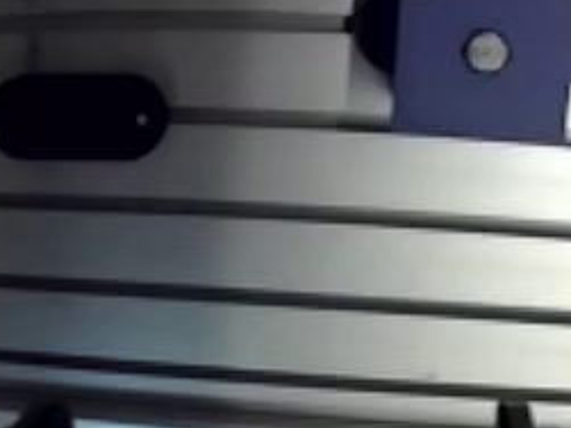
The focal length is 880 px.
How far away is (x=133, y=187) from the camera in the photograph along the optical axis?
0.47 meters

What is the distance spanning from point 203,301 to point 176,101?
113 mm

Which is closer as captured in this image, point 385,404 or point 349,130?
point 349,130

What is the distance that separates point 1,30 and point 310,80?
0.17 meters

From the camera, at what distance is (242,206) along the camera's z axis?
471 millimetres

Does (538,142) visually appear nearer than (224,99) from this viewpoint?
Yes

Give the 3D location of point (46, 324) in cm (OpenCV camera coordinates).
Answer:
(-14.4, 6.3, 50.7)

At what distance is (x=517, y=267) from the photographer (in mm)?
451

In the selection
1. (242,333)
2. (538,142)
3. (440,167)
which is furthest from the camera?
(242,333)

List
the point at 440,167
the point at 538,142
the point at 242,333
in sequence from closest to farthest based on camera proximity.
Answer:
the point at 538,142, the point at 440,167, the point at 242,333

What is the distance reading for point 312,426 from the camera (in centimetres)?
49.6

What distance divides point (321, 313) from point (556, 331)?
129 millimetres

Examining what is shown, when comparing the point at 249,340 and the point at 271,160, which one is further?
the point at 249,340

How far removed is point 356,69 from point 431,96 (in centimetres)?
8.1

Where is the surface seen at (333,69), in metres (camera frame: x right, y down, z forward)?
(0.023, -0.072, 0.433)

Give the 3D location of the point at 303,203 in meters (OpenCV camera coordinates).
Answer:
(0.010, -0.005, 0.458)

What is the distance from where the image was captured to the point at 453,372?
0.47 metres

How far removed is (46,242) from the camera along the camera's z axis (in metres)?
0.49

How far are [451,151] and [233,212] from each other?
0.12 meters

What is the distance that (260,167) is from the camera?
1.498ft

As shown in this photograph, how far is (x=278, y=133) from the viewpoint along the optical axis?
44.9 cm

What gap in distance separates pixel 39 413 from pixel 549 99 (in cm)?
26.0

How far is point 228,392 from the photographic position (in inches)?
19.83
